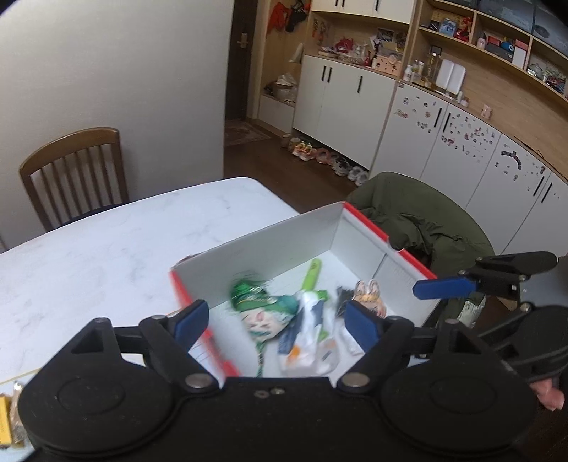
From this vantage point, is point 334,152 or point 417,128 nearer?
point 417,128

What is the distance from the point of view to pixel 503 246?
4.234 feet

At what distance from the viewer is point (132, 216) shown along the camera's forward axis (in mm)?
477

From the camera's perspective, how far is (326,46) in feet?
6.646

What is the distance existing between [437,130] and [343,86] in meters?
0.870

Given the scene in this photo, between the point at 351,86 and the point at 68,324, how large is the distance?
2244 millimetres

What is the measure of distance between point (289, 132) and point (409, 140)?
1.340m

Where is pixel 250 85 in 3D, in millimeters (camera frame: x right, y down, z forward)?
(-340, -1836, 2709)

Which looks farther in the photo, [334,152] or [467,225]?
[334,152]

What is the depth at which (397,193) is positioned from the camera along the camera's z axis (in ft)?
2.352

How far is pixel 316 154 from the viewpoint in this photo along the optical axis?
2.373 m

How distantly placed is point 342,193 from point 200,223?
5.797 ft

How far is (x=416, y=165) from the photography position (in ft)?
5.477

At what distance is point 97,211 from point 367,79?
198.4cm

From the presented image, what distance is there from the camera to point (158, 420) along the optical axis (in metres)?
0.043

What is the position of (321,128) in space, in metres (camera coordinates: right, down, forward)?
(0.385, -1.040, 2.258)

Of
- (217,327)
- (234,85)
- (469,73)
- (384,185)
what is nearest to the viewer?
(217,327)

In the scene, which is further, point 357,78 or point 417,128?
point 357,78

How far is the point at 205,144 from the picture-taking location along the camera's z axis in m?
1.259

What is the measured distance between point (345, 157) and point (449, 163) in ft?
3.312

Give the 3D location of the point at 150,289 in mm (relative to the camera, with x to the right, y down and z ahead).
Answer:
(-197, 72, 369)

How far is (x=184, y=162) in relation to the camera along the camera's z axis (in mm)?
1248

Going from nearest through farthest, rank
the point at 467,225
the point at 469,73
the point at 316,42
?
the point at 467,225 → the point at 469,73 → the point at 316,42
